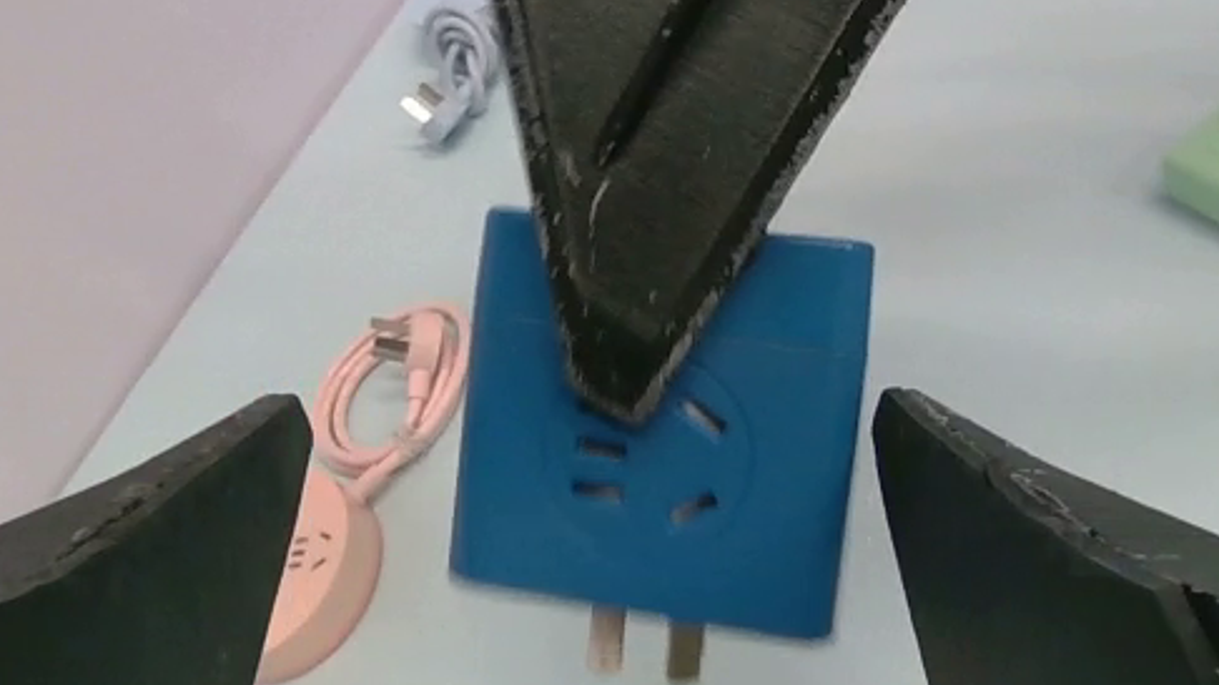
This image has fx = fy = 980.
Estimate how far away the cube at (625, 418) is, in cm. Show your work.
Real span: about 5.8 cm
Edge pixels: (466, 402), (853, 443)
Span in the image = sqrt((853 - 466)^2 + (443 - 402)^2) = 389 px
Distance = focal length * real span / span in the image = 980 * 5.8 / 389 = 14.6 cm
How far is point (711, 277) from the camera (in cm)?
13.3
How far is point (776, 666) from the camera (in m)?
0.365
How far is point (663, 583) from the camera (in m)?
0.145
